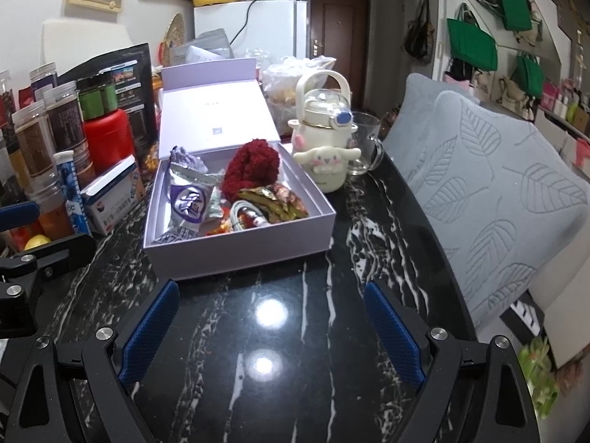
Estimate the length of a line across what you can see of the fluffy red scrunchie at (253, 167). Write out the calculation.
True size ≈ 8.8 cm
Edge pixels: (223, 179), (278, 154)
Apparent size = √((278 - 223)² + (179 - 154)²) = 60 px
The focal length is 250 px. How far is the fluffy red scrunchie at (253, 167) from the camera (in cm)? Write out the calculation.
Distance = focal length · true size / apparent size = 250 · 8.8 / 60 = 36.7 cm
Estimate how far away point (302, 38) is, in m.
0.915
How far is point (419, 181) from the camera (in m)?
0.513
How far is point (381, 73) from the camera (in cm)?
284.7
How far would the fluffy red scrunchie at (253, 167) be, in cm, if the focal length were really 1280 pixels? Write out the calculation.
Distance = focal length · true size / apparent size = 1280 · 8.8 / 60 = 187.7 cm
